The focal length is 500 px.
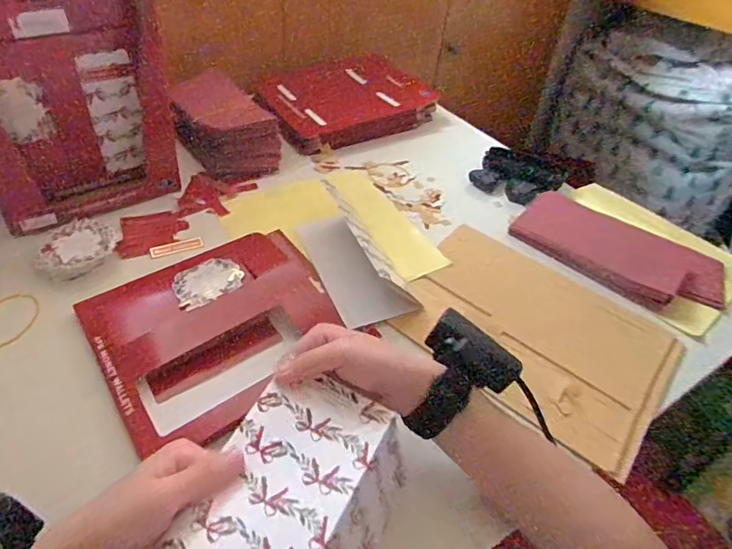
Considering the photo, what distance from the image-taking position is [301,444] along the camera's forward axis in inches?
13.10

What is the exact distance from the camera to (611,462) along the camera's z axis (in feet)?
1.422

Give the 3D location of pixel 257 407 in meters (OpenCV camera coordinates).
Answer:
(-0.075, 0.090, 0.344)

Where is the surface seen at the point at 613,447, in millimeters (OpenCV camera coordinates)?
(203, 141, 442)

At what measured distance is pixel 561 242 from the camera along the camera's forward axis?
61.9cm

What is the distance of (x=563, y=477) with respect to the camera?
37.4 cm

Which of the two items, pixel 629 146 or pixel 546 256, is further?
pixel 629 146

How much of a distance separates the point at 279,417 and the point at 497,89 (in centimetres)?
132.5

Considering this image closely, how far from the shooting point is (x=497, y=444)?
385 millimetres

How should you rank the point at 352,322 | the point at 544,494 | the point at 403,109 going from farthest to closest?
the point at 403,109, the point at 352,322, the point at 544,494

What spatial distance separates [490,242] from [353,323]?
0.734 ft

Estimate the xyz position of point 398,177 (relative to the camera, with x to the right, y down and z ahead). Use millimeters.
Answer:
(45, -140, 703)

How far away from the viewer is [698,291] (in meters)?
0.592

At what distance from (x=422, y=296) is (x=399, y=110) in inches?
16.04

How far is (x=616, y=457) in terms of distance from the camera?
0.436 metres

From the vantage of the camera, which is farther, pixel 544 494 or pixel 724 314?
pixel 724 314

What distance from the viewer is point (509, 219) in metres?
0.667

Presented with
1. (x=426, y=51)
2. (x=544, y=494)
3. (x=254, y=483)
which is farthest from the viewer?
(x=426, y=51)

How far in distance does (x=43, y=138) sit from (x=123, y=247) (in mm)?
151

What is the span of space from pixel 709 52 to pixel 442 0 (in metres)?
0.674

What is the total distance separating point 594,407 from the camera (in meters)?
0.470

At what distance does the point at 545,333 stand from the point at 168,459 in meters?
0.368

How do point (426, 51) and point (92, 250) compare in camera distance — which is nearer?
point (92, 250)
